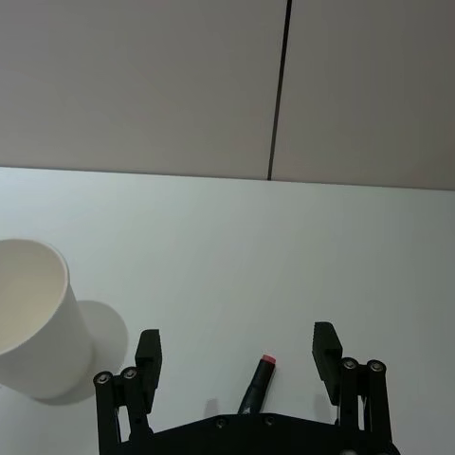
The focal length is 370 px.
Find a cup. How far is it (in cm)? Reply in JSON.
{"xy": [6, 319], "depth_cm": 28.7}
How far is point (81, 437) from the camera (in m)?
0.28
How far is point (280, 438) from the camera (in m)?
0.11
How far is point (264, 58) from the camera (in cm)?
35.3
